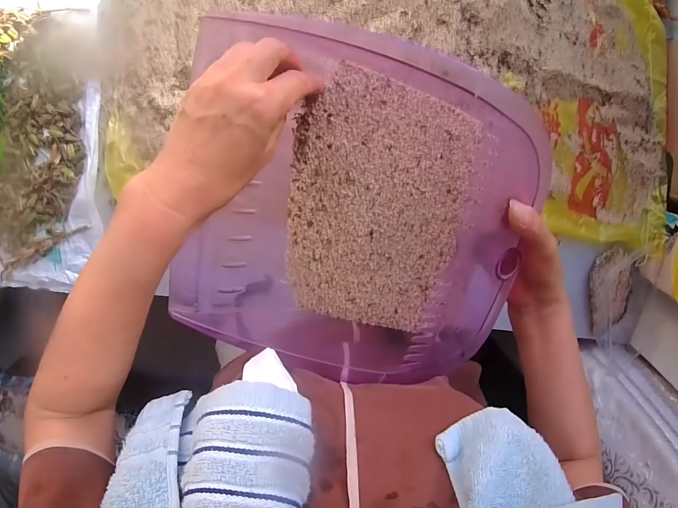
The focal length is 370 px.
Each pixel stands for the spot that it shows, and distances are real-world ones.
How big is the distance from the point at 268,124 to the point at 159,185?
0.071 m

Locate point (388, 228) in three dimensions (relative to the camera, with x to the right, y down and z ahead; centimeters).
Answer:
(3.9, -2.0, 28.8)

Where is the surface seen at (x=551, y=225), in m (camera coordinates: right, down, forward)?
(0.358, -0.058, 0.549)

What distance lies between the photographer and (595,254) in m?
0.572

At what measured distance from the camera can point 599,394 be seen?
556mm

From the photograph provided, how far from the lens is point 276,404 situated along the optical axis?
179mm

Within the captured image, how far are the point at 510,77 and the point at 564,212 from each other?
23.2 cm

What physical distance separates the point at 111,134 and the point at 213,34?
300 mm

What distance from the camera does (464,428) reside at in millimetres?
180

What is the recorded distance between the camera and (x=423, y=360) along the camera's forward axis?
27.4 centimetres

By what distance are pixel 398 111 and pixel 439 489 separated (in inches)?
9.71

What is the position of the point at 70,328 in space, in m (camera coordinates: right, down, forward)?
(-0.173, 0.045, 0.192)

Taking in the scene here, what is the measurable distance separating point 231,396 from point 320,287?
0.148 m

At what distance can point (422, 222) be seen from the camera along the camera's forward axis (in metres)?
0.284

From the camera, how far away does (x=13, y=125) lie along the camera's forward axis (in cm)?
39.6

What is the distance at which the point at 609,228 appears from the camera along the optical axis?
56.2 cm

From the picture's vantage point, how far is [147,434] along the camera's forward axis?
186mm
